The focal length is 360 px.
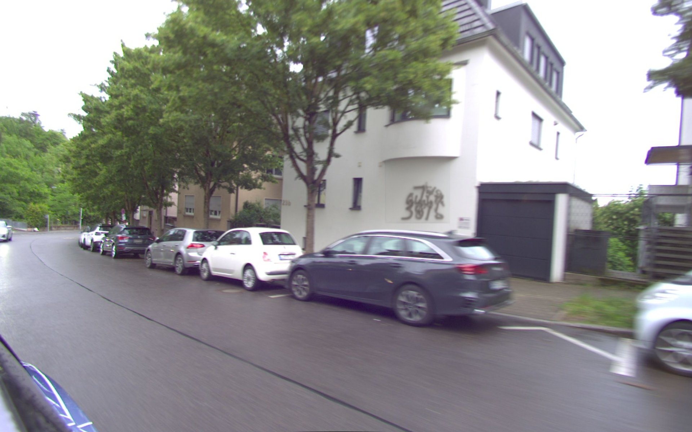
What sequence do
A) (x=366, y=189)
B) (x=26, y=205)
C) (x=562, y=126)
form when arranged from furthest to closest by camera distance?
1. (x=26, y=205)
2. (x=562, y=126)
3. (x=366, y=189)

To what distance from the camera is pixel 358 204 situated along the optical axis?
569 inches

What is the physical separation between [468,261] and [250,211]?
1905 cm

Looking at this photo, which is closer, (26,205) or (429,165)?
(429,165)

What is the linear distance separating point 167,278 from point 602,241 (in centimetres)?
1182

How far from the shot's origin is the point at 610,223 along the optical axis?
68.4 ft

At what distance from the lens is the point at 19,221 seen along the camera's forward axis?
62462mm

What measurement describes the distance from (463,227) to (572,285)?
126 inches

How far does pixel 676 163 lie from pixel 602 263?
752 centimetres

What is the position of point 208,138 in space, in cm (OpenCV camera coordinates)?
(-493, -279, 1344)

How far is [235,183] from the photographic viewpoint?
59.5ft

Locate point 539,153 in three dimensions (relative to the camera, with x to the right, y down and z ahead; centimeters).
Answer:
(860, -257, 1553)

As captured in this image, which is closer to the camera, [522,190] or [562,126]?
[522,190]

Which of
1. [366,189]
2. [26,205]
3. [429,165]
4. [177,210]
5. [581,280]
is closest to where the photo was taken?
[581,280]

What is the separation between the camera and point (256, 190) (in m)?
20.0

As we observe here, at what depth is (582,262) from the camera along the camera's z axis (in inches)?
375

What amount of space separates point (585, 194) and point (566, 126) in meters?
11.5

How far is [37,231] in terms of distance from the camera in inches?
2483

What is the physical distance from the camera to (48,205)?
68906mm

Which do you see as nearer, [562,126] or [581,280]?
[581,280]

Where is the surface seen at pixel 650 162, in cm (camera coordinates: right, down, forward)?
(1170, -192, 1357)

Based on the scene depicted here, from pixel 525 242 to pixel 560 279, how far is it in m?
1.29

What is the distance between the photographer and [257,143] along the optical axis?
16115mm
